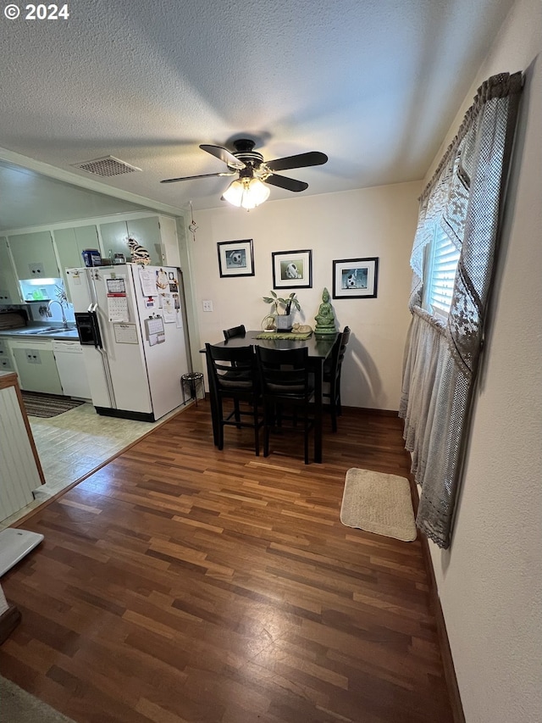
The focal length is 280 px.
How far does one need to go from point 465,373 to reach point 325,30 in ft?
4.40

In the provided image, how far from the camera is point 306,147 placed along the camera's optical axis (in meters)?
1.95

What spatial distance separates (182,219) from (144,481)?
9.77 ft

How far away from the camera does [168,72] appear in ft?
3.92

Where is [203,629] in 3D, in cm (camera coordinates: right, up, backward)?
(-30, -121, -126)

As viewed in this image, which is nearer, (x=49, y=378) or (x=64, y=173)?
(x=64, y=173)

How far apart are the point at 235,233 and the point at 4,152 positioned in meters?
2.00

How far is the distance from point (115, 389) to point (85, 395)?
2.87ft

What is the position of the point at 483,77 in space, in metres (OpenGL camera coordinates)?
(0.90, 1.20, -1.18)

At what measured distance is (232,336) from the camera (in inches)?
126

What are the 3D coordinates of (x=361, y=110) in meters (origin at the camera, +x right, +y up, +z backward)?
(0.49, 1.36, -1.51)

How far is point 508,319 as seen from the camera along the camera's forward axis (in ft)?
2.59

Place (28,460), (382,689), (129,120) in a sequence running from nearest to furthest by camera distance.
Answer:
(382,689) → (129,120) → (28,460)

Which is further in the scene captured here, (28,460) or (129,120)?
(28,460)

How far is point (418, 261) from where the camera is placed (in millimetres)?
2096

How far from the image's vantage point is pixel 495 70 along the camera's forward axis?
3.37 ft

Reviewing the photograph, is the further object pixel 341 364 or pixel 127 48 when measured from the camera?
pixel 341 364

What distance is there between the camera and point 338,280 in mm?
3070

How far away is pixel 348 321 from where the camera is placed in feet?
10.3

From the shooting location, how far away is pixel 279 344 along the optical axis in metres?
2.73

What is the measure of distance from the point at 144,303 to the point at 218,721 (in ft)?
9.80

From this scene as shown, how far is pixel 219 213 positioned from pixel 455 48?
2606 millimetres

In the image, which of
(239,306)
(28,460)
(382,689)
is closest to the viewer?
(382,689)
